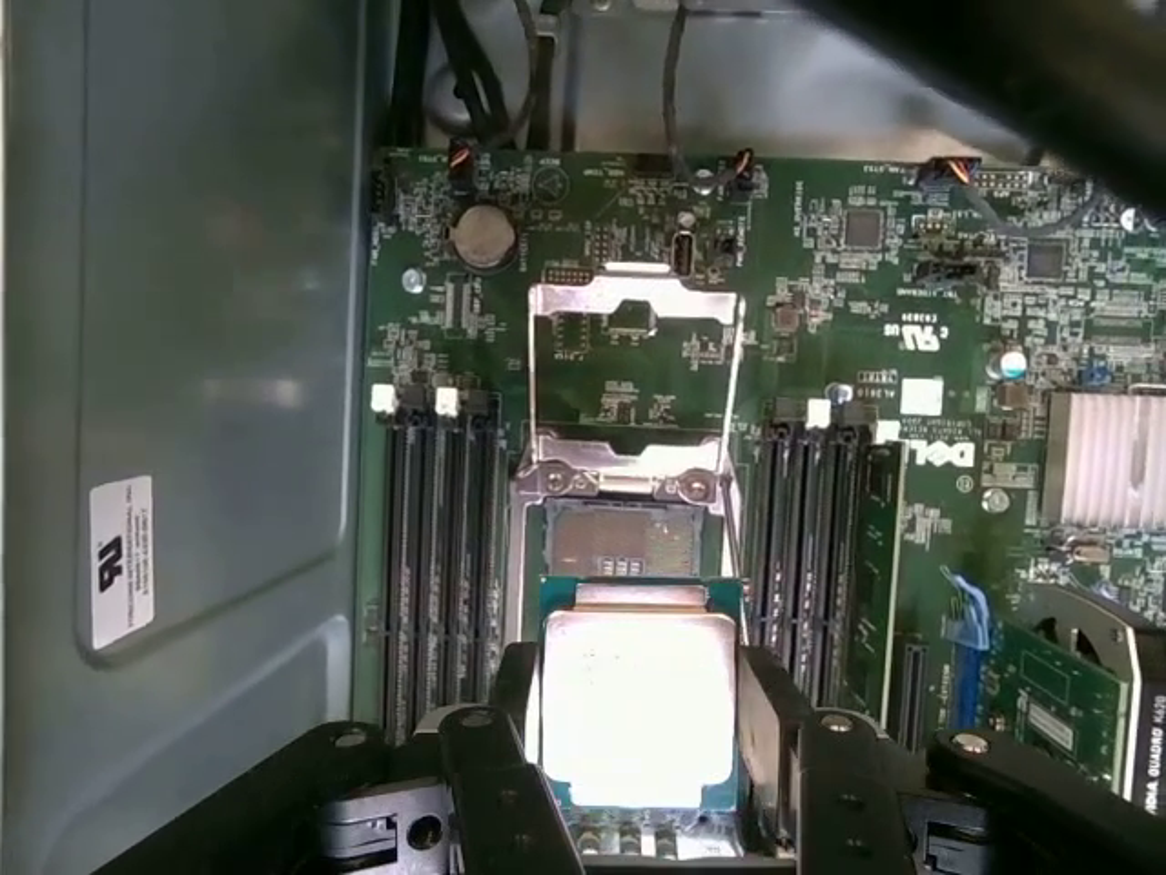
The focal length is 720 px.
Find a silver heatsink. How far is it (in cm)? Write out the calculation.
Pixel: (1106, 438)
Edge pixels: (1104, 394), (1104, 527)
Span in pixels = 527 - 394 = 133 px
Actual span: about 4.2 cm
Distance from the camera = focal length * actual span / span in pixels = 720 * 4.2 / 133 = 22.7 cm
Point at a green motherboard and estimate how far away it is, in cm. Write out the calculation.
Pixel: (877, 301)
Edge pixels: (362, 430), (1044, 477)
Span in pixels = sqrt((1044 - 362)^2 + (477 - 430)^2) = 684 px
Actual span: about 22.4 cm
Distance from the camera = focal length * actual span / span in pixels = 720 * 22.4 / 684 = 23.6 cm
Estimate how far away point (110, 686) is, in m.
0.129
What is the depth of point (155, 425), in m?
0.134
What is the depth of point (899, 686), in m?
0.235
